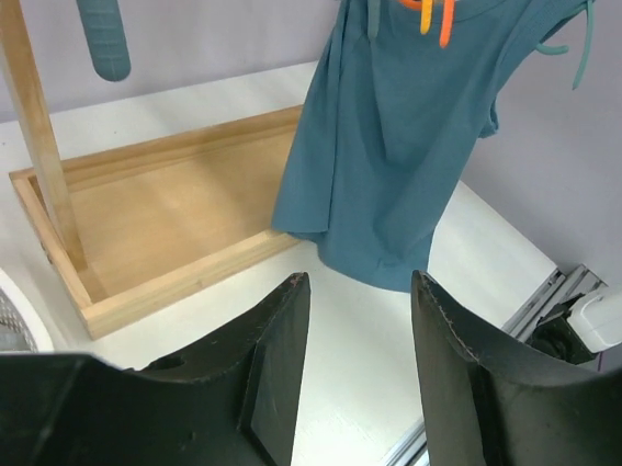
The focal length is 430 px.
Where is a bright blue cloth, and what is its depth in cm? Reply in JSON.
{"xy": [398, 110], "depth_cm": 48.5}
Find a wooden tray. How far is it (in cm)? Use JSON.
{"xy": [173, 209], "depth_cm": 62.1}
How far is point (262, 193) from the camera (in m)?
0.694
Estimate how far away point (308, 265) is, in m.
0.637
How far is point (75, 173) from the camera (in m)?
0.572
